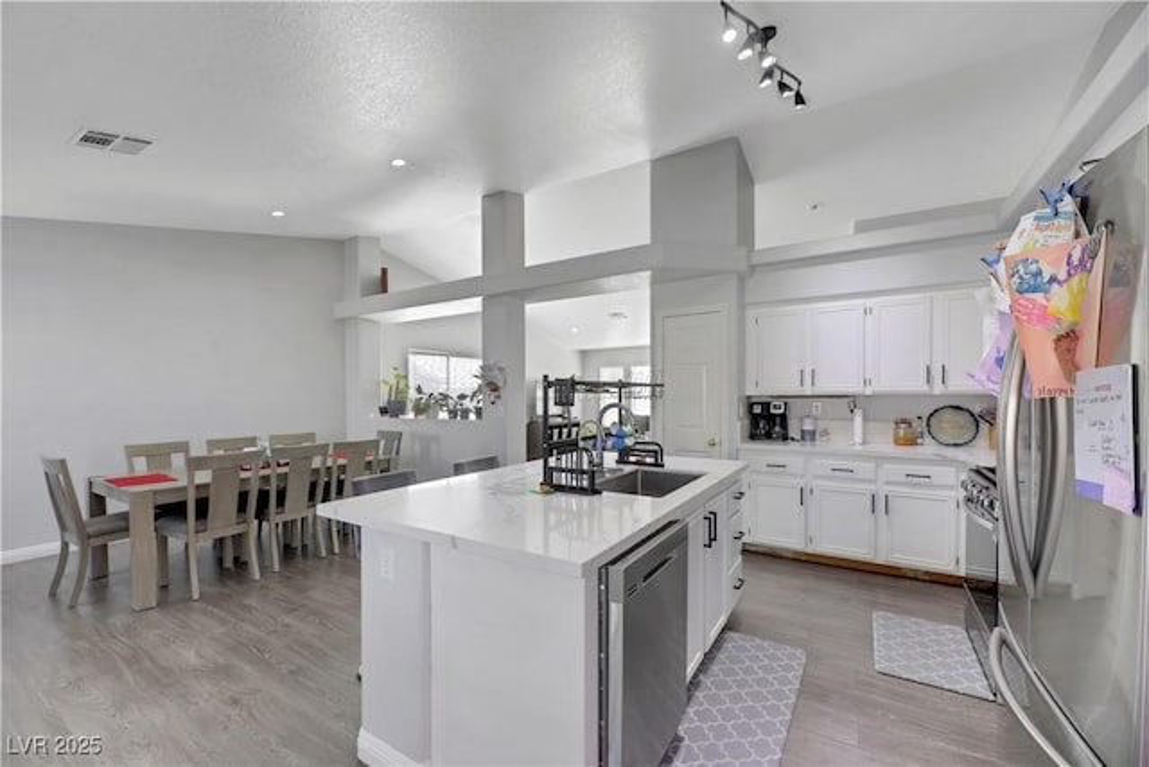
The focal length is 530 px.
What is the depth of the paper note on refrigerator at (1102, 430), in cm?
100.4
